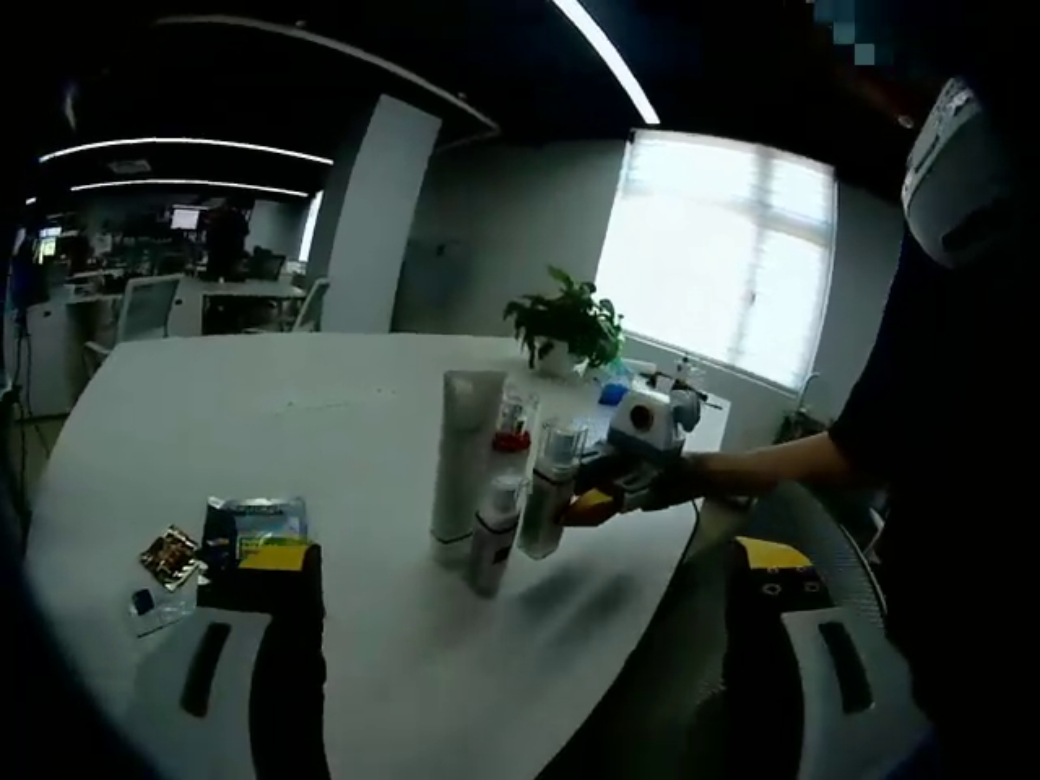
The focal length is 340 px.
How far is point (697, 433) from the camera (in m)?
0.92
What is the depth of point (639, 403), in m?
0.33
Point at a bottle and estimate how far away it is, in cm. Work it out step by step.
Pixel: (561, 442)
Opposite edges: (531, 486), (571, 495)
Size in pixels = √((571 - 531)² + (495 - 486)²) = 41 px
True size ≈ 3.1 cm
Distance from the camera = focal length · true size / size in pixels = 340 · 3.1 / 41 = 25.7 cm
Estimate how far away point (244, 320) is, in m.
2.35
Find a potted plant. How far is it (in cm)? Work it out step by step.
Pixel: (569, 329)
Opposite edges: (536, 294), (598, 365)
Size in pixels = √((598 - 536)² + (365 - 294)²) = 94 px
True size ≈ 32.6 cm
Distance from the camera = focal length · true size / size in pixels = 340 · 32.6 / 94 = 117.9 cm
